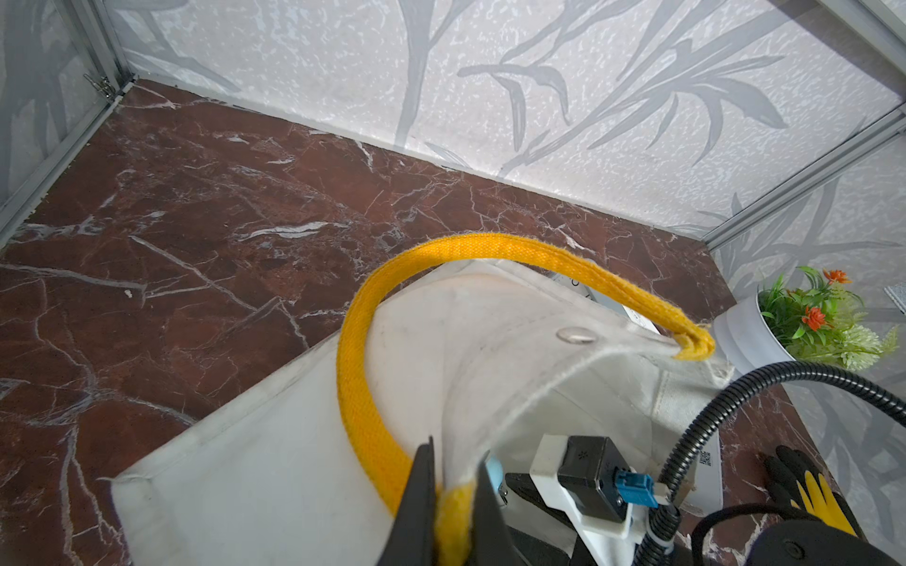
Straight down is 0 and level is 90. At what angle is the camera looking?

about 38 deg

